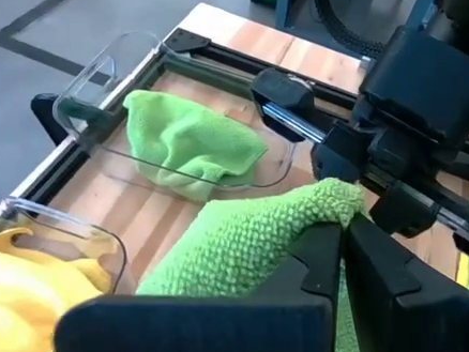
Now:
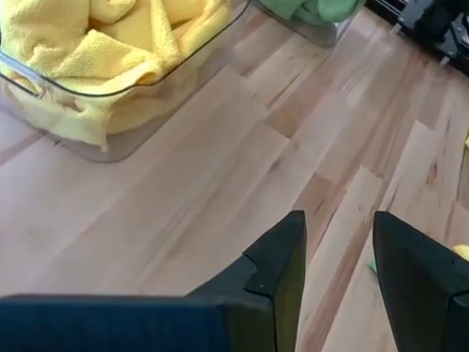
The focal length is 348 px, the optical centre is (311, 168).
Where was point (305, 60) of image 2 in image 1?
hidden
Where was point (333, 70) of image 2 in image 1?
hidden
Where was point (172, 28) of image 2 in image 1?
out of view
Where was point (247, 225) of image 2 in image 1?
out of view
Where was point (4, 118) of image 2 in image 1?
out of view
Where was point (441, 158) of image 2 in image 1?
hidden
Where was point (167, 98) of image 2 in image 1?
out of view
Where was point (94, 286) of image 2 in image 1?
out of view
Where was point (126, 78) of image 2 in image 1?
out of view
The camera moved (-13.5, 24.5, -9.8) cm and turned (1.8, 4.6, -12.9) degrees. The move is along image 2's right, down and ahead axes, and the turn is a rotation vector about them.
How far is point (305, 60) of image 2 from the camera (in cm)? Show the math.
Match in image 1: hidden, so can't triangulate
Depth ≈ 50.4 cm
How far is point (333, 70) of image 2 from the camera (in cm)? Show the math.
Match in image 1: hidden, so can't triangulate
Depth ≈ 51.6 cm
